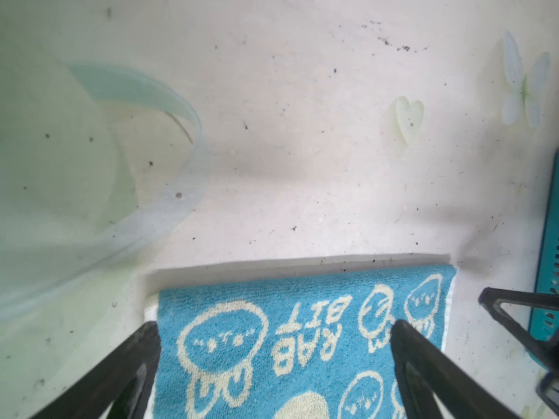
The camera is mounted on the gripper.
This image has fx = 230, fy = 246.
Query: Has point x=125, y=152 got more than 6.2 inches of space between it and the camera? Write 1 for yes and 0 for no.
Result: 0
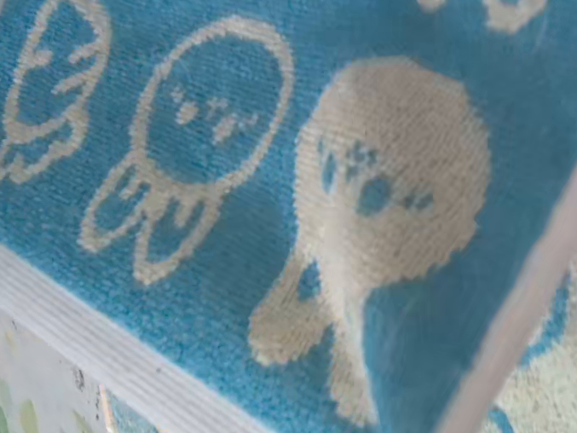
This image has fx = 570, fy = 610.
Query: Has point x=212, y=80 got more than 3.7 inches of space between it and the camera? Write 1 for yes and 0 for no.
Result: 1
